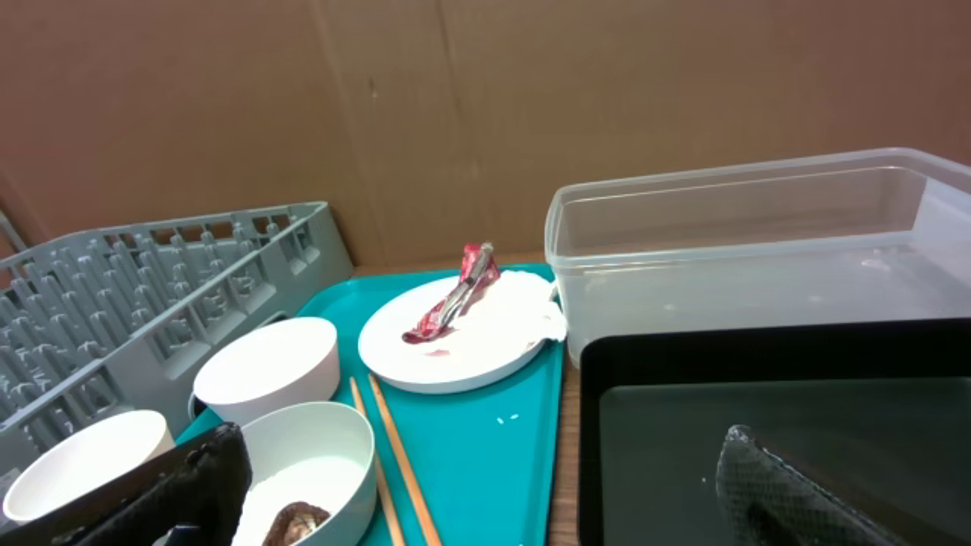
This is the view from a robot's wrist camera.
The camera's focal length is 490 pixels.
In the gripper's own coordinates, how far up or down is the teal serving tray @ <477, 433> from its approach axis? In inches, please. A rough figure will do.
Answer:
Down 7 in
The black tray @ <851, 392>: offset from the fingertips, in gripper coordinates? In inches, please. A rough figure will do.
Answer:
Right 10 in, down 5 in, forward 8 in
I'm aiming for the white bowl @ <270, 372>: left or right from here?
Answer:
Left
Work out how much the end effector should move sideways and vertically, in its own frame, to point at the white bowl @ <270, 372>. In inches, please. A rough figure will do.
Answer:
Left 8 in, down 8 in
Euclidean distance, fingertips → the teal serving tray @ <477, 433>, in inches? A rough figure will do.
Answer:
11 in
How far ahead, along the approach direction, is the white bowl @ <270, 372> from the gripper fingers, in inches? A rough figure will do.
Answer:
12 in
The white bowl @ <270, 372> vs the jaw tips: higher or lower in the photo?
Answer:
Higher
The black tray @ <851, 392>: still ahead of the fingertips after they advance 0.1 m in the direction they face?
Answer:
Yes
